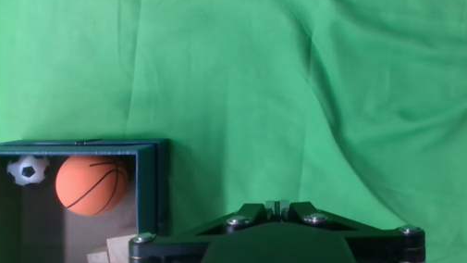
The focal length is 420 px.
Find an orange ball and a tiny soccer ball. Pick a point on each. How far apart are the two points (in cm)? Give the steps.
Orange ball: at (92, 184), depth ~ 35.4 cm
Tiny soccer ball: at (27, 170), depth ~ 37.8 cm
Gap across the image ~ 7.0 cm
Depth gap = 37.8 - 35.4 = 2.4 cm
Straight-line distance = sqrt(gap across the image**2 + depth gap**2) = sqrt(7.0**2 + 2.4**2) = 7.4 cm
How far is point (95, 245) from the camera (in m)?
0.420
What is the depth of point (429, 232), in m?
0.423
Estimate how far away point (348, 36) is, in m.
0.425
